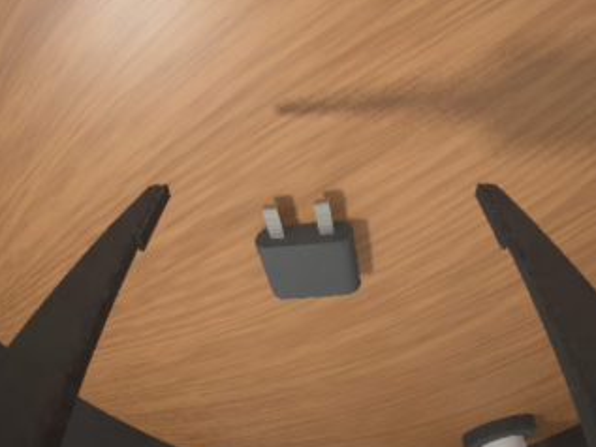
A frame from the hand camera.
Relative to the camera, the spot at pixel column 454, row 412 sits at a depth of 0.339 m.
Weighing the spot at pixel column 164, row 267 against the plug at column 309, row 254 for camera distance, the nearer is the plug at column 309, row 254.
The depth of the spot at pixel column 234, row 290 is 0.221 m.
From the plug at column 309, row 254 to the spot at pixel column 431, row 113 it is 0.079 m.
The range offset of the spot at pixel column 140, row 393 beyond the spot at pixel column 326, row 267 is 0.174 m.
Relative to the camera, the spot at pixel column 431, row 113 sits at a depth of 0.142 m.
The depth of the spot at pixel column 531, row 70 is 0.126 m.
A straight line from the spot at pixel column 454, row 412 to the spot at pixel column 326, row 267 would be 0.269 m long.
